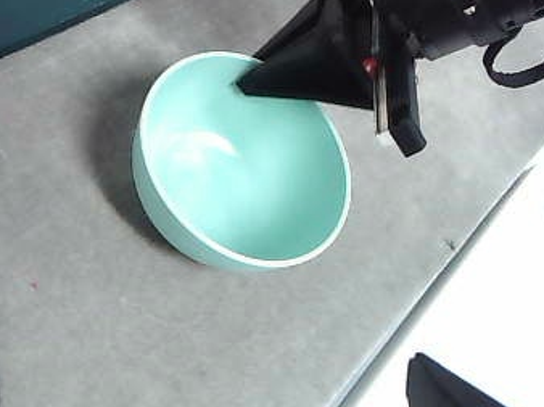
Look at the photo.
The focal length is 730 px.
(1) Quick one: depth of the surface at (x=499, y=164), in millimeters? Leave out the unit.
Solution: 561
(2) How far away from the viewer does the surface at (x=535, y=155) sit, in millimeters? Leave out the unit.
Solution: 591
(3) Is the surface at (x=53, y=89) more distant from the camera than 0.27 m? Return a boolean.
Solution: True
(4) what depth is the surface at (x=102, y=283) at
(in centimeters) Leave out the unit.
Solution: 35.9
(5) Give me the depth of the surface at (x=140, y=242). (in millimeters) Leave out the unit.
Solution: 380
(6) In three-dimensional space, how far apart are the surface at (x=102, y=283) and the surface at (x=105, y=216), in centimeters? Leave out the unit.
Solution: 3.7
